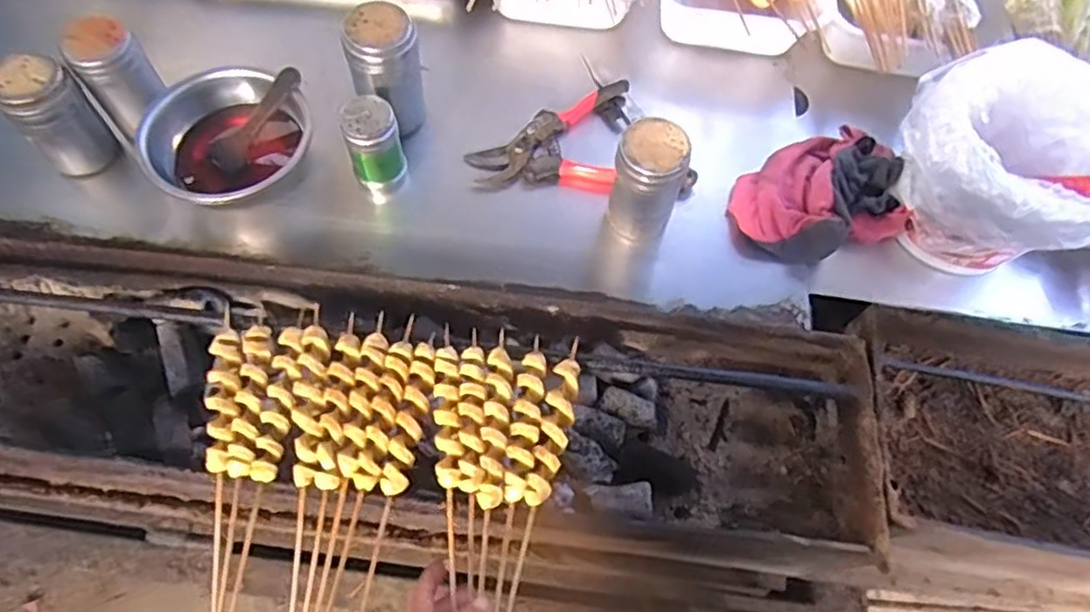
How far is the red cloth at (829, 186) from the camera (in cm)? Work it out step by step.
Edge pixels: (730, 219), (903, 161)
Real size ~ 19.0 cm
Size in pixels = sqrt((903 - 730)**2 + (219 - 161)**2) = 182 px
Focal length ~ 680 px
Distance = focal length * real size / size in pixels = 680 * 19.0 / 182 = 71.0 cm
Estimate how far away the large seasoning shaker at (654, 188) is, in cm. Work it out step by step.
Edge pixels: (659, 117), (640, 245)
Real size ~ 12.6 cm
Size in pixels = sqrt((659 - 640)**2 + (245 - 117)**2) = 129 px
Distance = focal length * real size / size in pixels = 680 * 12.6 / 129 = 66.4 cm
